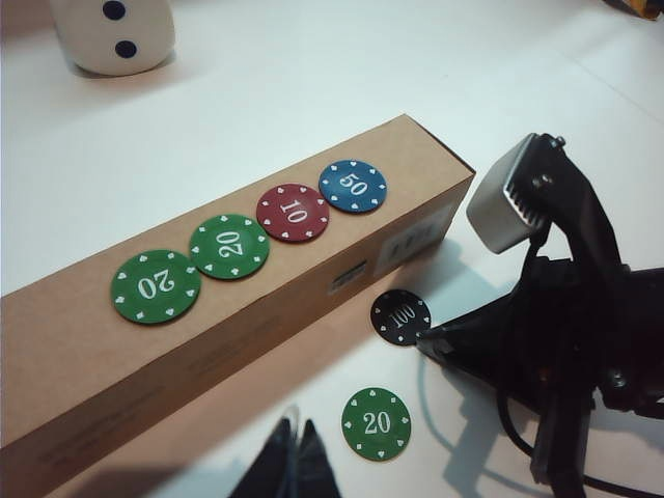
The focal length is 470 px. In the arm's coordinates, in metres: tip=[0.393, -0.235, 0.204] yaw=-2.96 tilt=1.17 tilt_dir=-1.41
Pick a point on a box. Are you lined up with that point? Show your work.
Box: pixel (73, 347)
Spot straight below the gripper: below the image
Error right in the image ~ -0.099 m
Error up in the image ~ 0.060 m
Image right, in the arm's axes = (cos(yaw), sin(yaw)) = (cos(-2.96), sin(-2.96)) = (-0.984, -0.181)
Image up, in the arm's axes = (-sin(yaw), cos(yaw)) = (0.181, -0.984)
Move = error right * image right + error up * image up = -0.099 * (-0.984, -0.181) + 0.060 * (0.181, -0.984) = (0.108, -0.041) m
Target = tip + move = (0.393, -0.235) + (0.108, -0.041) = (0.501, -0.276) m
Length of the move = sqrt(0.108**2 + (-0.041)**2) = 0.116 m
Lined up (within 0.02 m)? 0.116 >= 0.02, so no
